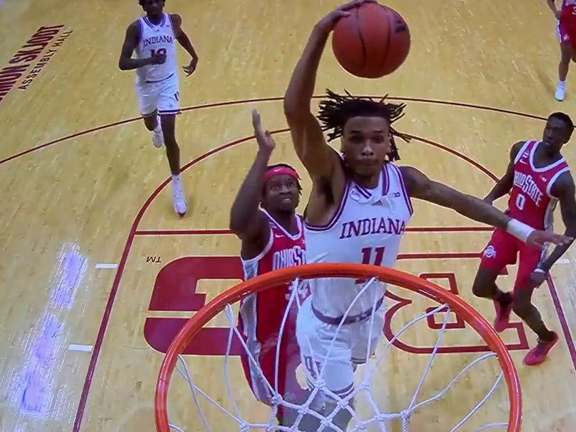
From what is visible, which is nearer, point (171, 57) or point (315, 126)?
point (315, 126)

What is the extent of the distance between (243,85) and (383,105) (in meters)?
5.00

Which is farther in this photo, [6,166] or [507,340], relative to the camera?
[6,166]

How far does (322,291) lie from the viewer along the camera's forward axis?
107 inches

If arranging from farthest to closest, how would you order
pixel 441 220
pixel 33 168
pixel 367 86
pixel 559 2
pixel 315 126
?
pixel 559 2 → pixel 367 86 → pixel 33 168 → pixel 441 220 → pixel 315 126

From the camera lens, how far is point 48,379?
406 centimetres

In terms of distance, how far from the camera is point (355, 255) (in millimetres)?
2613

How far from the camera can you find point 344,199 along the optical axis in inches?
95.4

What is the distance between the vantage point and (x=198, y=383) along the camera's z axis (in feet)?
12.6

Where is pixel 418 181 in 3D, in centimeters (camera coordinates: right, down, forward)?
(49, -13, 259)

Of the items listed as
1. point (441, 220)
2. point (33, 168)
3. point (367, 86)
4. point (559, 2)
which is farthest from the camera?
point (559, 2)

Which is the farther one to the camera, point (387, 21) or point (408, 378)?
point (408, 378)

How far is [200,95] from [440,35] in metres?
3.22

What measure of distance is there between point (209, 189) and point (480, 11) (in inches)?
217

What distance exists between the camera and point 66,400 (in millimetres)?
3912

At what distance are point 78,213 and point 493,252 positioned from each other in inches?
128

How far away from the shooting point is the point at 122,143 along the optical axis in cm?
641

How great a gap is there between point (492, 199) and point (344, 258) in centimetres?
137

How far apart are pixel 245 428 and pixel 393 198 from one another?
3.74ft

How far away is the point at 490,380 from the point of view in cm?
375

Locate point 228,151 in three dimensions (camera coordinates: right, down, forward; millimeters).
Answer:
(-520, -562, 6133)

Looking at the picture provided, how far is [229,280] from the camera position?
4641mm

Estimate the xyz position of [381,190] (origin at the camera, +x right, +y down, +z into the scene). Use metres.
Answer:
(0.34, -0.09, 2.48)
